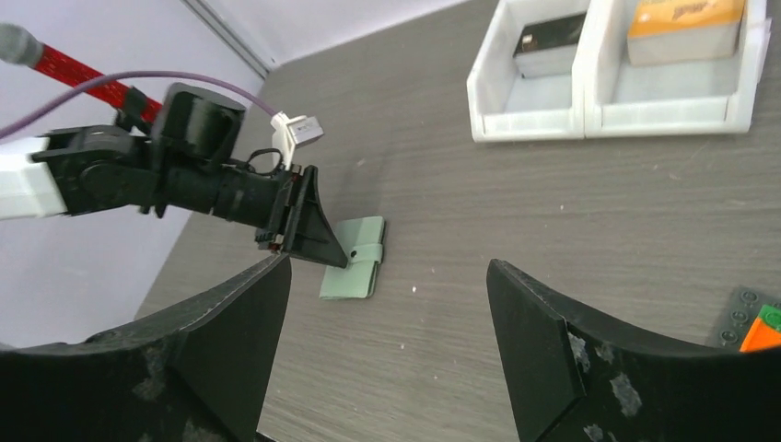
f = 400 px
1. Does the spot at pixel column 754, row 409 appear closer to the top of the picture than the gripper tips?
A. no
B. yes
A.
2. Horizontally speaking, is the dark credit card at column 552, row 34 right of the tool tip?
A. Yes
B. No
A.
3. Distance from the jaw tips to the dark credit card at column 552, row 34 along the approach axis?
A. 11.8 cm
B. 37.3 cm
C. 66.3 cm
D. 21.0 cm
B.
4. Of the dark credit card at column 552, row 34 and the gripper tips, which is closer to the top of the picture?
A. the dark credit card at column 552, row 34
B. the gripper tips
A.
